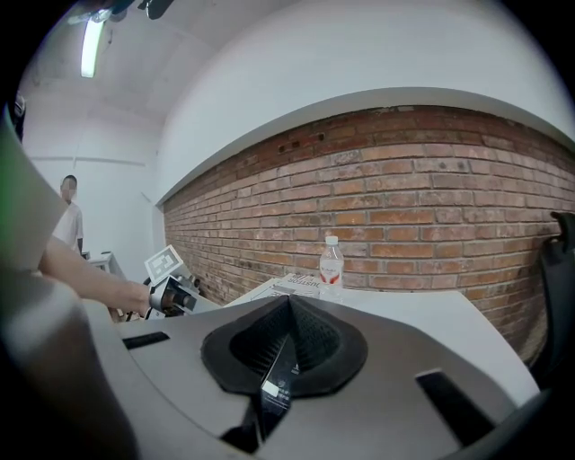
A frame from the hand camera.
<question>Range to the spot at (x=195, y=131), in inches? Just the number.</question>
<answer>31.0</answer>
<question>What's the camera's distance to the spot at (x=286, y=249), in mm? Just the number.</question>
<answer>621</answer>
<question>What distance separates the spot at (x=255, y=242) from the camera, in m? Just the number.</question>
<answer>0.716</answer>
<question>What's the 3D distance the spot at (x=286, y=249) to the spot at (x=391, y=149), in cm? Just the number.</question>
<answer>58.9</answer>
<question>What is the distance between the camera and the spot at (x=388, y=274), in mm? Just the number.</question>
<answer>412</answer>
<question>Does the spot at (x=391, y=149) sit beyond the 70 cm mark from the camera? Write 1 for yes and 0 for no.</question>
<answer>0</answer>
